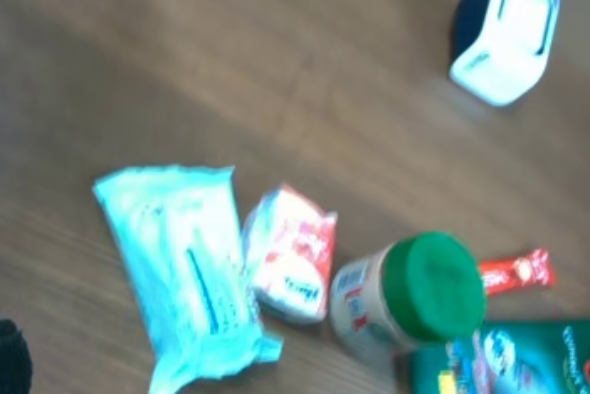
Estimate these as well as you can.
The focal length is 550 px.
TCP approach distance the pale green wipes pack @ 167,204 ... 19.5 centimeters.
sideways move to the pale green wipes pack @ 167,204 ... Left: 8.2 centimeters.
